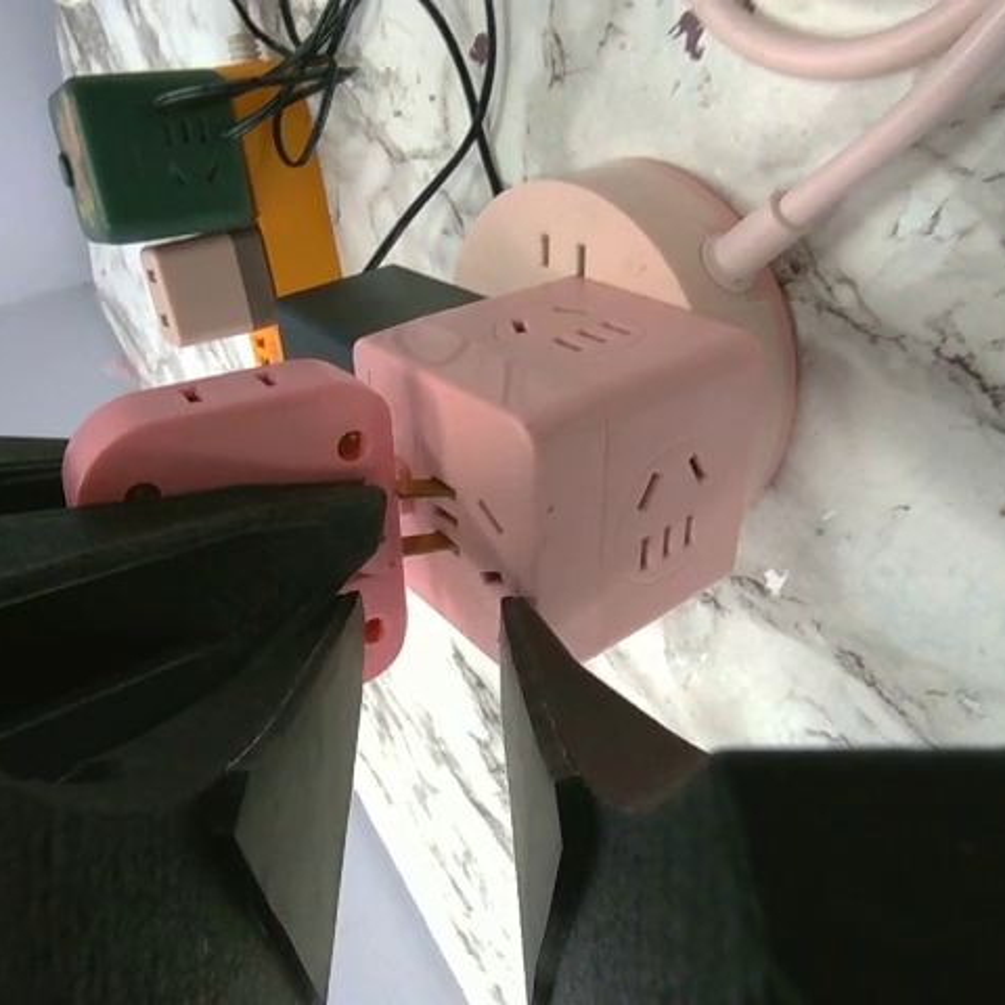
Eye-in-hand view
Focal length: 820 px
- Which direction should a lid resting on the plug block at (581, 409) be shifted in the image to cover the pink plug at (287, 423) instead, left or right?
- left
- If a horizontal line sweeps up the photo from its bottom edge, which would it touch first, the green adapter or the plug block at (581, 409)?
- the plug block
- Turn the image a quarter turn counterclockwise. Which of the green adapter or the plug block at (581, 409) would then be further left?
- the green adapter
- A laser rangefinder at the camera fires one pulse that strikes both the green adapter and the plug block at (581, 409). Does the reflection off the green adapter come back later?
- yes
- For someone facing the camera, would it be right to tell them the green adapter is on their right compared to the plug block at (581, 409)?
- yes
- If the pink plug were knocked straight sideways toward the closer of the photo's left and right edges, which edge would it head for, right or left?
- left
